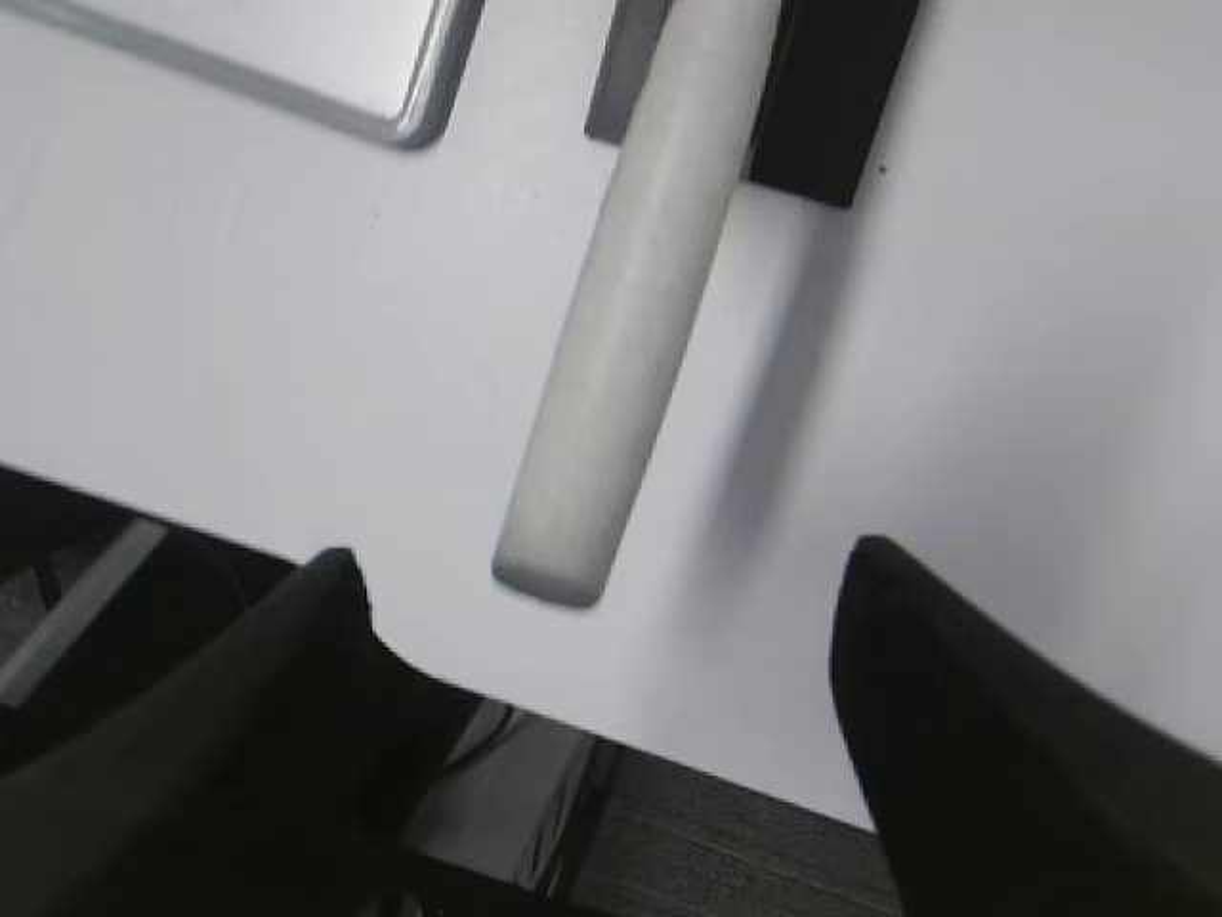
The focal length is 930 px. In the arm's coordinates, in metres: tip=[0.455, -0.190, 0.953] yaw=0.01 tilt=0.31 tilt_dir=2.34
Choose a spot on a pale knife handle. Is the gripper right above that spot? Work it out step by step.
Pale knife handle: pixel (640, 306)
Spot straight below the gripper: (642, 545)
Error right in the image: about 0.001 m
Error up in the image: about 0.039 m
Image right, in the arm's axes = (cos(yaw), sin(yaw)) = (cos(0.01), sin(0.01)) = (1.000, 0.010)
Image up, in the arm's axes = (-sin(yaw), cos(yaw)) = (-0.010, 1.000)
Move = error right * image right + error up * image up = 0.001 * (1.000, 0.010) + 0.039 * (-0.010, 1.000) = (0.001, 0.039) m
Target = tip + move = (0.455, -0.190) + (0.001, 0.039) = (0.456, -0.151) m
Length of the move = sqrt(0.001^2 + 0.039^2) = 0.039 m
Lined up (within 0.02 m)? 0.039 >= 0.02, so no
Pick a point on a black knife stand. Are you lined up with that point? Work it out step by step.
Black knife stand: pixel (831, 96)
Spot straight below the gripper: (642, 545)
Error right in the image: about 0.030 m
Error up in the image: about 0.085 m
Image right, in the arm's axes = (cos(yaw), sin(yaw)) = (cos(0.01), sin(0.01)) = (1.000, 0.010)
Image up, in the arm's axes = (-sin(yaw), cos(yaw)) = (-0.010, 1.000)
Move = error right * image right + error up * image up = 0.030 * (1.000, 0.010) + 0.085 * (-0.010, 1.000) = (0.029, 0.085) m
Target = tip + move = (0.455, -0.190) + (0.029, 0.085) = (0.484, -0.105) m
Length of the move = sqrt(0.029^2 + 0.085^2) = 0.090 m
Lined up (within 0.02 m)? 0.090 >= 0.02, so no
